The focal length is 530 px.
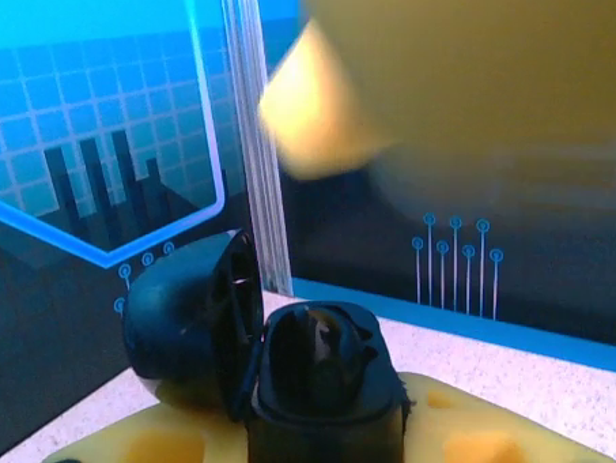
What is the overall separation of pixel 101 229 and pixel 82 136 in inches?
4.38

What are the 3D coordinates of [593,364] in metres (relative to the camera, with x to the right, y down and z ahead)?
(0.334, 0.155, 0.614)

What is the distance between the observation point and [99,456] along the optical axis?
63mm

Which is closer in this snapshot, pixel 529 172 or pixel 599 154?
pixel 599 154

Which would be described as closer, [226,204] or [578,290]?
[578,290]

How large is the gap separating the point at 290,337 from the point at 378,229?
0.714 metres

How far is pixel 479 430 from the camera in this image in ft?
0.225

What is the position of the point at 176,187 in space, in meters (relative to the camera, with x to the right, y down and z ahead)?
(-0.179, -0.061, 0.723)

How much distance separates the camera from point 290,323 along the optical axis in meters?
0.072

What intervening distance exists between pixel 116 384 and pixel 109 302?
10.2cm

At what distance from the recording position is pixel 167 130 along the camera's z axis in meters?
0.699

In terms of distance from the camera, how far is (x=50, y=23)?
553mm

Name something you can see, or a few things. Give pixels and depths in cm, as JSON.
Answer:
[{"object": "black charging case", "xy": [322, 383], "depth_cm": 6.5}]

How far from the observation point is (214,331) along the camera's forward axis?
0.220ft

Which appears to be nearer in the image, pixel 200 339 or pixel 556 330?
pixel 200 339

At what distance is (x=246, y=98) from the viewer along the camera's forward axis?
783 millimetres

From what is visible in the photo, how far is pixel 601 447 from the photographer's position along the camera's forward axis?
0.492 meters
